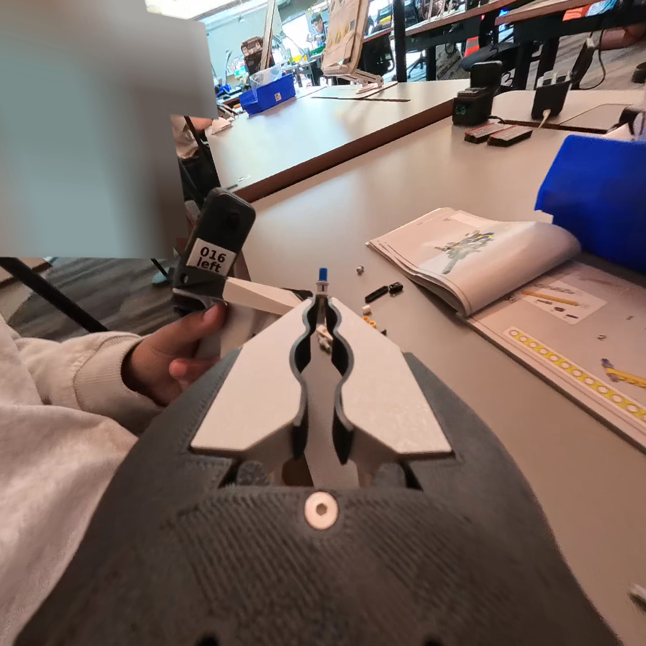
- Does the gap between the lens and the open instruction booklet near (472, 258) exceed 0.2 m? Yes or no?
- yes
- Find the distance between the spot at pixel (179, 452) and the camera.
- roughly 0.063 m
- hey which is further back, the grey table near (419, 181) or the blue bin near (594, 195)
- the grey table
